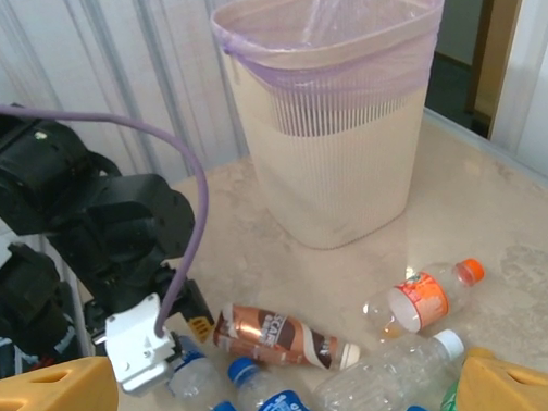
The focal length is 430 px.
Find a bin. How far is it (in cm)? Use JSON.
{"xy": [327, 55], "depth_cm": 42.0}
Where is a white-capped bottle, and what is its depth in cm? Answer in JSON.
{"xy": [393, 376], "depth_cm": 44.0}
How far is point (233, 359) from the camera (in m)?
0.51
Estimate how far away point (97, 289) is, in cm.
38.6
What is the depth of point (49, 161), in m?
0.32
